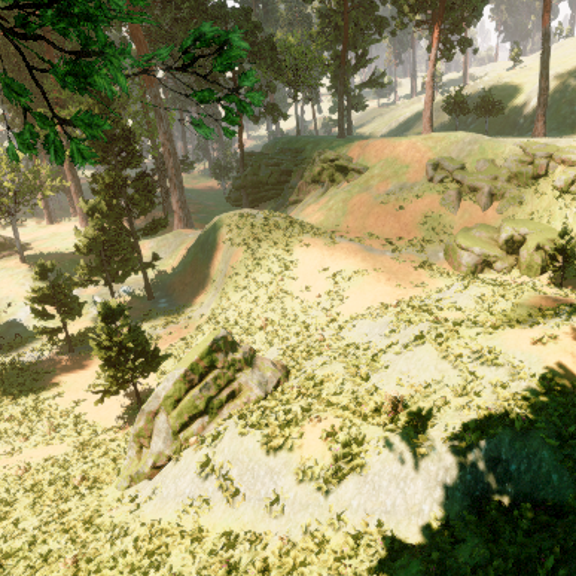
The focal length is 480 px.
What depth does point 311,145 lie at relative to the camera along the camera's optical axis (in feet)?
178

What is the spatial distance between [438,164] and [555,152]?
29.8 ft

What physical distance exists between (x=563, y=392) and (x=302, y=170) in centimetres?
4325

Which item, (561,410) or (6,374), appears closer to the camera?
(561,410)

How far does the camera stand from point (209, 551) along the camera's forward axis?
12.9 m

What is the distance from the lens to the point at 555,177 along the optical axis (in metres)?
30.4

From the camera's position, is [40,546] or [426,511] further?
[40,546]

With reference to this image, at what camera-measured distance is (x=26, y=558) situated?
15.1 meters

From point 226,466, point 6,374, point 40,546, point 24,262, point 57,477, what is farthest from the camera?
point 24,262

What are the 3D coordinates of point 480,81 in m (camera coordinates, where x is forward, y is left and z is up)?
(62.17, -26.63, 28.61)

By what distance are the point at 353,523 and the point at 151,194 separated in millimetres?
31103

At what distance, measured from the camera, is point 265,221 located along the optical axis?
36.8 metres

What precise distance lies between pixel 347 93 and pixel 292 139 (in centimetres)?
1353

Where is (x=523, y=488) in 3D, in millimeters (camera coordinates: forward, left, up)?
(10227, -5395, -4597)

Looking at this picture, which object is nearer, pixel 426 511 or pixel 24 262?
pixel 426 511

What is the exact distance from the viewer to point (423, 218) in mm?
35249

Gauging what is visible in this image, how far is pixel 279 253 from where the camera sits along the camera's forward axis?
3311 centimetres

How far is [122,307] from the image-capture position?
2345cm

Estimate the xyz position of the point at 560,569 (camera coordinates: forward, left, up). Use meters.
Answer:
(8.17, -5.04, -5.20)

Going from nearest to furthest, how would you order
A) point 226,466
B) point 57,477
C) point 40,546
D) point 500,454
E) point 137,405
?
1. point 500,454
2. point 226,466
3. point 40,546
4. point 57,477
5. point 137,405

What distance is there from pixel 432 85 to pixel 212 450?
38.0 m

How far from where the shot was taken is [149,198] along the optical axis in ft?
127

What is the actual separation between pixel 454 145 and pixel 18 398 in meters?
34.6
